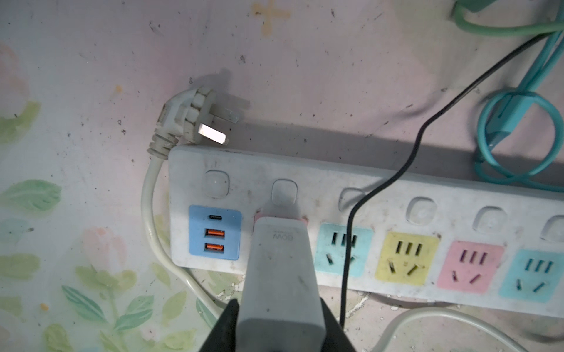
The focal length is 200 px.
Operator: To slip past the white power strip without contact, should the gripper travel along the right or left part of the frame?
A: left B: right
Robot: A
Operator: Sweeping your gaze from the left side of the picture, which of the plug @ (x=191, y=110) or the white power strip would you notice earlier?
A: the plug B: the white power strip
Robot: A
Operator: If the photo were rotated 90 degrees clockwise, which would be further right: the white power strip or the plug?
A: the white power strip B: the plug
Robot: B
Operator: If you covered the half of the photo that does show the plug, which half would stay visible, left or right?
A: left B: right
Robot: B
